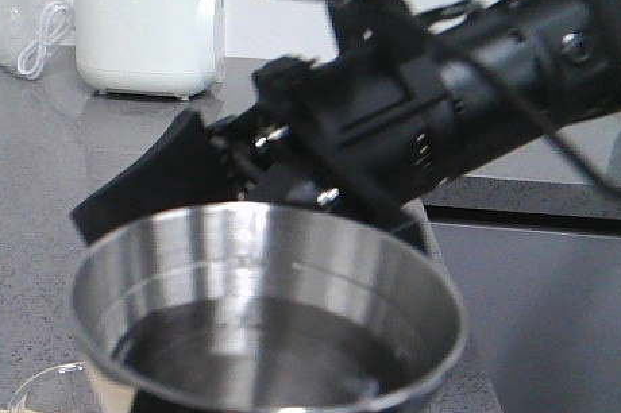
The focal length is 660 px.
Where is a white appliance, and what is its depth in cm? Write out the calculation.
Location: (147, 26)
Opposite edges: (74, 24), (224, 24)
Size in the image = 224 - 74 = 150 px
Actual size: about 19.6 cm
Depth = focal length * actual size / size in the image = 660 * 19.6 / 150 = 86.2 cm
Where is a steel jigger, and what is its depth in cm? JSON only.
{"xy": [267, 315], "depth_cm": 11.2}
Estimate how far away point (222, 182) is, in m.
0.284
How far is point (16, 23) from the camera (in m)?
0.967
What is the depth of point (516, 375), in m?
0.854
